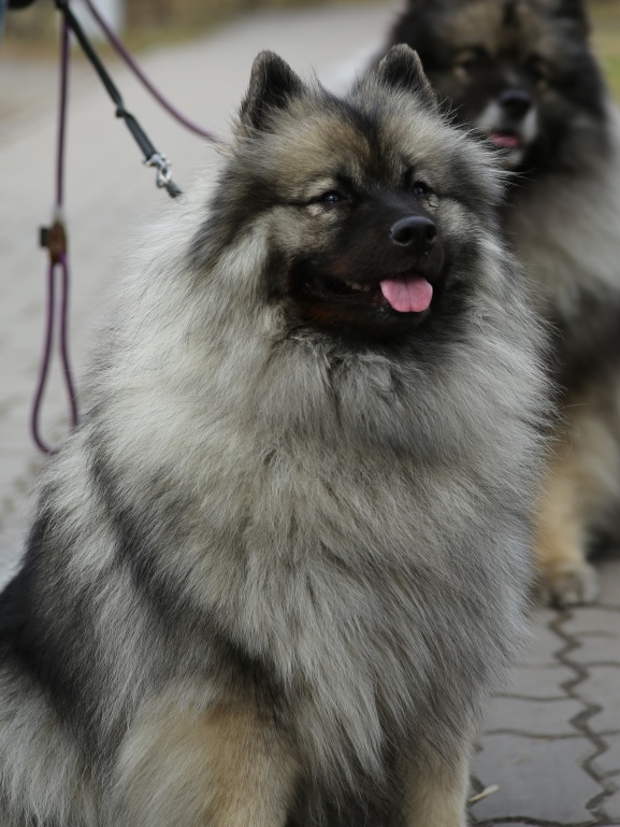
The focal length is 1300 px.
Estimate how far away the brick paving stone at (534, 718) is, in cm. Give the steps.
Endpoints: (487, 707), (584, 709)
Real span ≈ 26.9 cm
Apparent span = √((584 − 487)² + (709 − 707)²) = 97 px
Depth = focal length × real span / apparent span = 1300 × 26.9 / 97 = 360.5 cm
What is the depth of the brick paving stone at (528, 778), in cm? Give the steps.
Endpoints: (478, 779), (593, 779)
Real span ≈ 29.4 cm
Apparent span = 593 − 478 = 115 px
Depth = focal length × real span / apparent span = 1300 × 29.4 / 115 = 332.3 cm
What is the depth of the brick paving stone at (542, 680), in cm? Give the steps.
Endpoints: (508, 677), (576, 677)
Real span ≈ 19.9 cm
Apparent span = 576 − 508 = 68 px
Depth = focal length × real span / apparent span = 1300 × 19.9 / 68 = 380.4 cm
